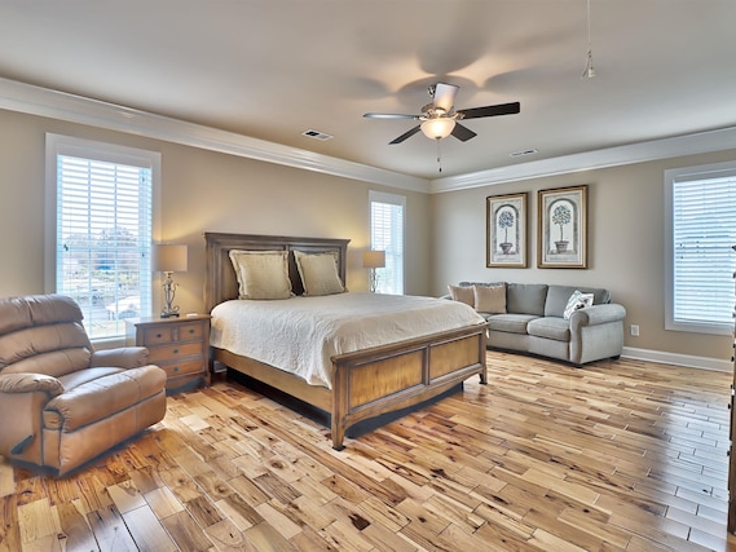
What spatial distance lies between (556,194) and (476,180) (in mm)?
1282

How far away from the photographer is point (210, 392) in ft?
12.5

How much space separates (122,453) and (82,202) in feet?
7.50

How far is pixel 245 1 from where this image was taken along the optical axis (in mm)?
2185

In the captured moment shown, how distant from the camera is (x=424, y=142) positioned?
15.8 ft

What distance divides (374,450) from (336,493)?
0.56 meters

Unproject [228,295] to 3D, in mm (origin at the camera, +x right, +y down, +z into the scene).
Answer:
(-1611, 222, 4496)

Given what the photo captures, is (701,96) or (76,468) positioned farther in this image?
(701,96)

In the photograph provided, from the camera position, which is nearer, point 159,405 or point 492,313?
point 159,405

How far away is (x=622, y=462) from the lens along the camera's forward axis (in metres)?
2.55

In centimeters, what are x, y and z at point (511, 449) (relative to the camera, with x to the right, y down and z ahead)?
(96, 117, 271)

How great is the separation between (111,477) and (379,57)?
126 inches

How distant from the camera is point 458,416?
10.8 ft

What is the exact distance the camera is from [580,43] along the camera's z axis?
2.66 m

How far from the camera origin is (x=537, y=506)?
6.84 ft

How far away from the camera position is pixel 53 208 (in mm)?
3351

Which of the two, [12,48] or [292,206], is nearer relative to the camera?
[12,48]

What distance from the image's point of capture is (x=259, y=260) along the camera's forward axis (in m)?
4.43

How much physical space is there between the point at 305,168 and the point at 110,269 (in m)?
2.71

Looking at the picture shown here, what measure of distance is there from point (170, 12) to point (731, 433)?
3660 mm

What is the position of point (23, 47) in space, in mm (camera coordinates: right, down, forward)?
(-2323, -1544, 2590)

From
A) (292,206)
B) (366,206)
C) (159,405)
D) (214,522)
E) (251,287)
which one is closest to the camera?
(214,522)

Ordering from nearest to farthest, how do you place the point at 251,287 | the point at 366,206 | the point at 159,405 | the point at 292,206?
the point at 159,405 → the point at 251,287 → the point at 292,206 → the point at 366,206
